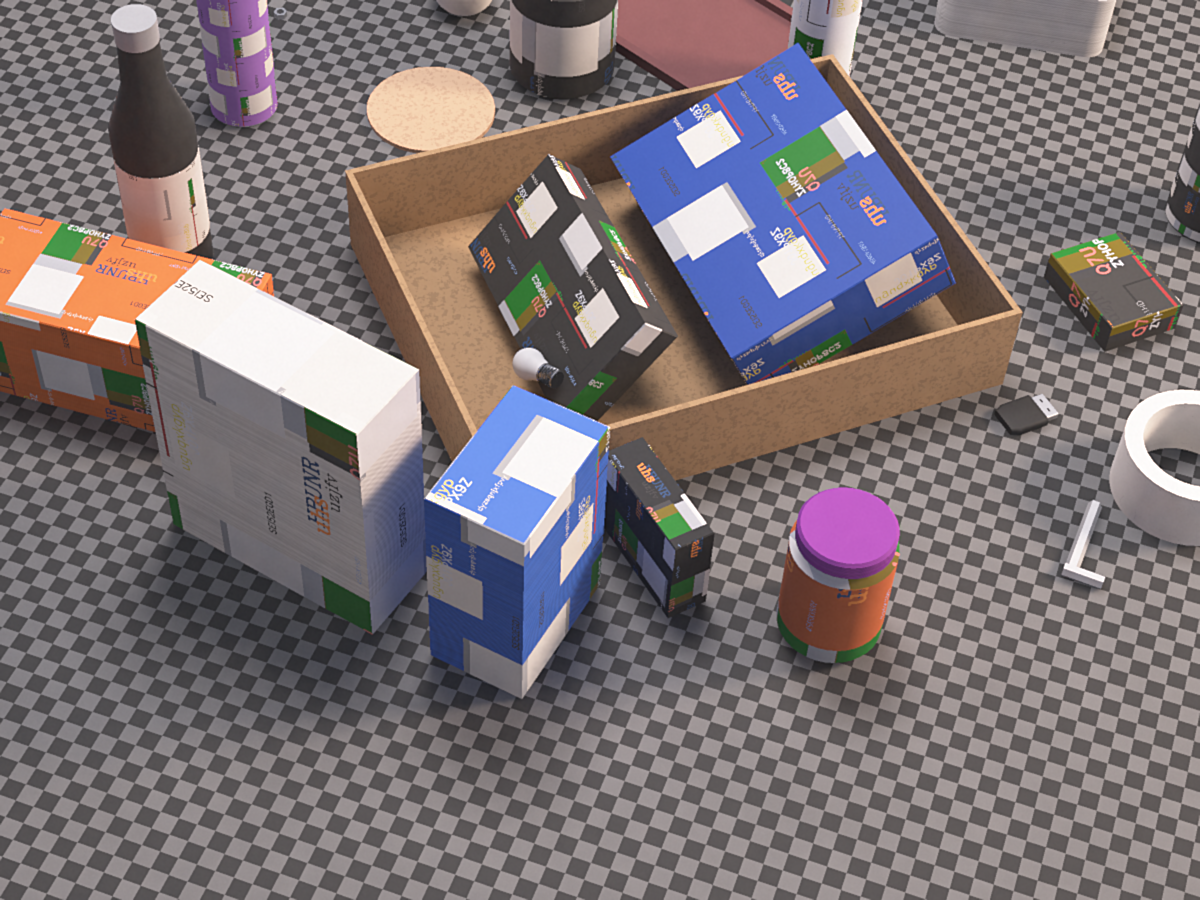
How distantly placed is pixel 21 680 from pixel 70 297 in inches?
10.57

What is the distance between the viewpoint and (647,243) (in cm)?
159.2

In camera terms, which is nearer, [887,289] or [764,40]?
[887,289]

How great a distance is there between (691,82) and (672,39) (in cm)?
6.6

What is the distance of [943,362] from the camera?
1.465 meters

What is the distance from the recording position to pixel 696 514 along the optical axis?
4.362ft

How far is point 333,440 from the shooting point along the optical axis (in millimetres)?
1216

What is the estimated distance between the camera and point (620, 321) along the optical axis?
142.2 centimetres

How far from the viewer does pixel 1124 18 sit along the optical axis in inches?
70.83

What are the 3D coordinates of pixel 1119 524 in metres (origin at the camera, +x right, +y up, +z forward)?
(0.358, -0.051, 1.434)

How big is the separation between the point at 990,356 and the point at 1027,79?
363 mm

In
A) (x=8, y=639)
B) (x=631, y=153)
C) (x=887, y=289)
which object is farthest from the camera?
(x=631, y=153)

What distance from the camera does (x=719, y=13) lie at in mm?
1777

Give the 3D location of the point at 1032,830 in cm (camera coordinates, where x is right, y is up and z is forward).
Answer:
(26.5, -23.3, 127.5)

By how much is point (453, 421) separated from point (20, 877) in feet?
1.334

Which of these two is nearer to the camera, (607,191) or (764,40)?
(607,191)

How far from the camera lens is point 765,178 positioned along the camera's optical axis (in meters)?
1.509
